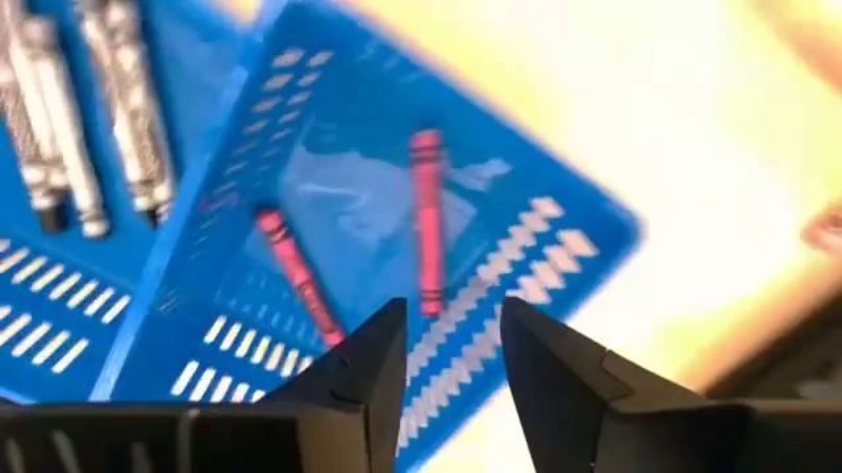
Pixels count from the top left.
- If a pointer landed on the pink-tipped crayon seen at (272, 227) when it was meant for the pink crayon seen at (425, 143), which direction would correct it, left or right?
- right
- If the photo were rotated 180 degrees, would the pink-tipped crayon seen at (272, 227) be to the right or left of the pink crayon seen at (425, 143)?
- right
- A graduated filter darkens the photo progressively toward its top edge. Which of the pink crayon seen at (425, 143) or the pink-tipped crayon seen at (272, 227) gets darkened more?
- the pink crayon
